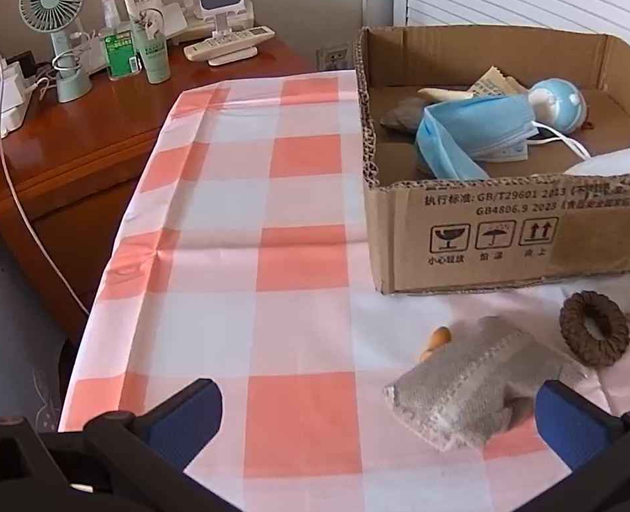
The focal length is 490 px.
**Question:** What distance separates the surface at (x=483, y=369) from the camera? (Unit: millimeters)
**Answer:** Estimated at 206 mm.

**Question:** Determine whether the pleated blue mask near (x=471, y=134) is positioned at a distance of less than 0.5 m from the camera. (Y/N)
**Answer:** Y.

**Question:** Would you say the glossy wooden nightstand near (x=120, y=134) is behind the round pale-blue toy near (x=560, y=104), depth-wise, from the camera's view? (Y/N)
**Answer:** Y.

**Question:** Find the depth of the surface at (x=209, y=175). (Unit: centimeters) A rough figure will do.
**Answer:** About 37 cm from the camera.

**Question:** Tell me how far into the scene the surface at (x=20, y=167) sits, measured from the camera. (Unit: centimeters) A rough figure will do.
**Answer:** Estimated at 55 cm.

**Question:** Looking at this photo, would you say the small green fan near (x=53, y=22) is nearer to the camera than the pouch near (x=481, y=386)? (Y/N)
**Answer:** N.

